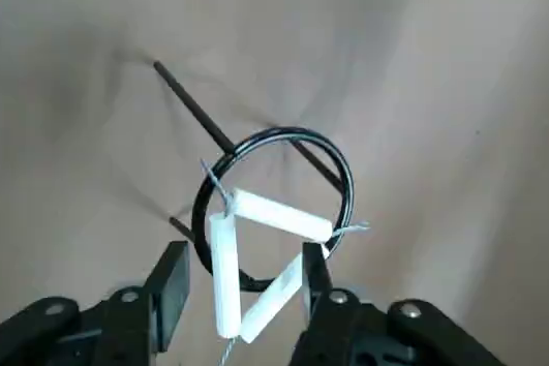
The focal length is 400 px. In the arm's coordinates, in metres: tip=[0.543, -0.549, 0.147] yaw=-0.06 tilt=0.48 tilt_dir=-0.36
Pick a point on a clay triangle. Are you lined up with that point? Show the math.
Clay triangle: at (282, 213)
Where the gripper would land: (240, 255)
Error right in the picture: about 0.020 m
Error up in the picture: about 0.013 m
Picture right, in the arm's axes = (cos(yaw), sin(yaw)) = (cos(-0.06), sin(-0.06)) = (0.998, -0.060)
Picture up, in the arm's axes = (-sin(yaw), cos(yaw)) = (0.060, 0.998)
Move = error right * picture right + error up * picture up = 0.020 * (0.998, -0.060) + 0.013 * (0.060, 0.998) = (0.021, 0.012) m
Target = tip + move = (0.543, -0.549) + (0.021, 0.012) = (0.564, -0.537) m
Length of the move = sqrt(0.021^2 + 0.012^2) = 0.024 m
Lined up (within 0.02 m)? 0.024 >= 0.02, so no
